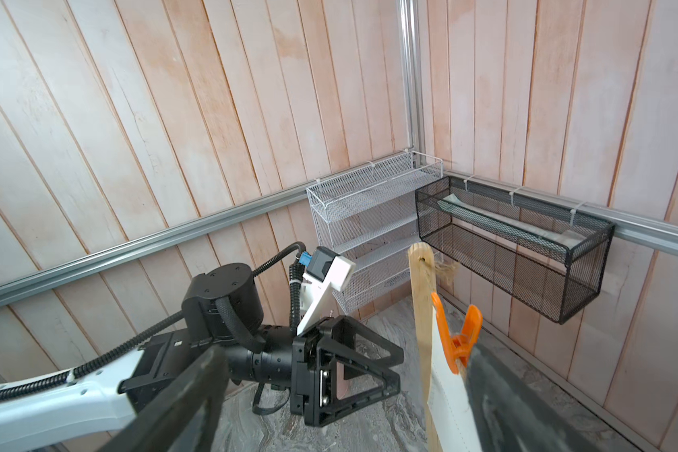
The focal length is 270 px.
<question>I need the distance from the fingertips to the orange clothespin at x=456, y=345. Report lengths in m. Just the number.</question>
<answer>0.156</answer>
